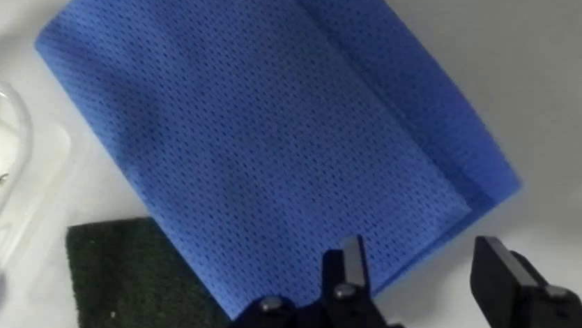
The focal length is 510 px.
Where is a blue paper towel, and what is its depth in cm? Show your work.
Pixel: (291, 133)
Edges: (144, 200), (395, 15)
Span in the image = √((395 - 144)² + (200 - 15)²) = 312 px
True span ≈ 13.9 cm
Distance from the camera = focal length · true span / span in the image = 510 · 13.9 / 312 = 22.7 cm
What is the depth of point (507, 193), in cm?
22.5
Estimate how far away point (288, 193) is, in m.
0.229
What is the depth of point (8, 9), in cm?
24.3
